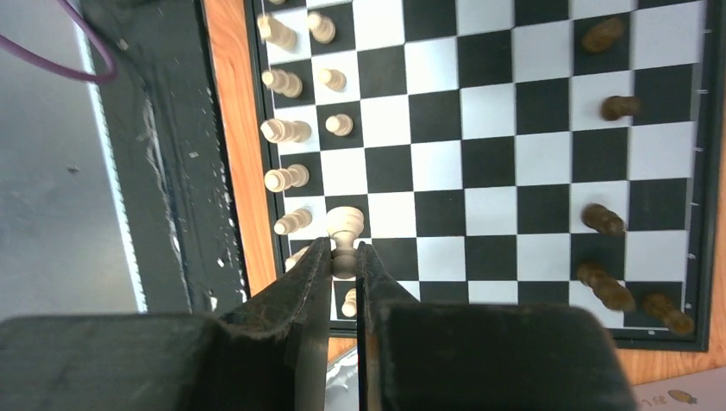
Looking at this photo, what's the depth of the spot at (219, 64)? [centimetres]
approximately 31.8 centimetres
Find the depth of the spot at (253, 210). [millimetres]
approximately 337 millimetres
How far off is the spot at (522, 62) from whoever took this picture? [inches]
approximately 9.8 inches
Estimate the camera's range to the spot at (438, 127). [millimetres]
approximately 267 millimetres
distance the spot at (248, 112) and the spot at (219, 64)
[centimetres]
approximately 4.9 centimetres
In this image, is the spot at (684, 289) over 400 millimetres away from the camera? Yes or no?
no
